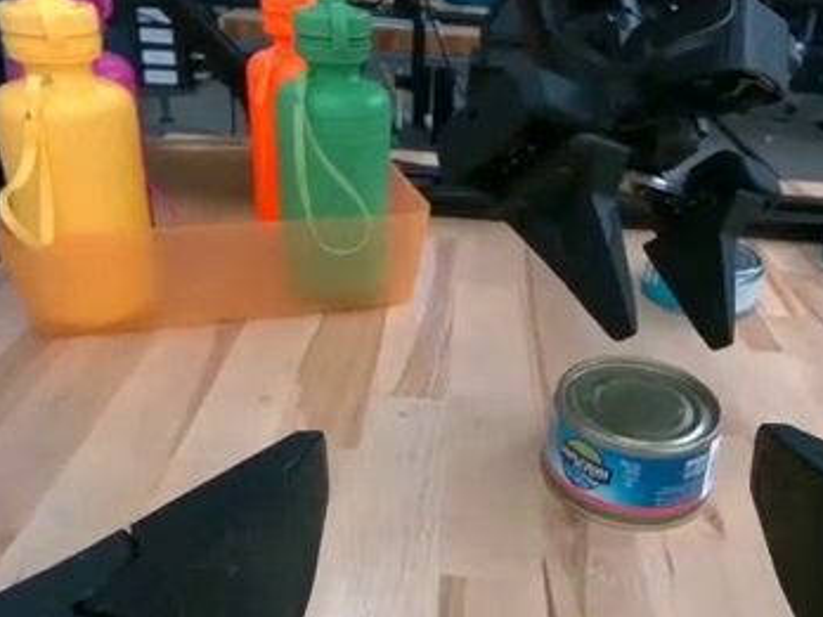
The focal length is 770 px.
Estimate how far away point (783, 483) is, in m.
0.098
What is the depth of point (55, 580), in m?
0.065
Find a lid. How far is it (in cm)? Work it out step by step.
Position in the image: (334, 24)
Edge pixels: (294, 20), (370, 20)
Span in the image = 370 − 294 = 76 px
Real span ≈ 4.4 cm
Distance = focal length × real span ÷ span in the image = 770 × 4.4 ÷ 76 = 44.6 cm
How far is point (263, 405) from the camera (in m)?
0.415
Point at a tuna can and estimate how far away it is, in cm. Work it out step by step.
Position in the image: (634, 438)
Edge pixels: (552, 428), (712, 455)
Span in the image = √((712 − 552)² + (455 − 428)²) = 162 px
Real span ≈ 7.4 cm
Distance = focal length × real span ÷ span in the image = 770 × 7.4 ÷ 162 = 35.2 cm
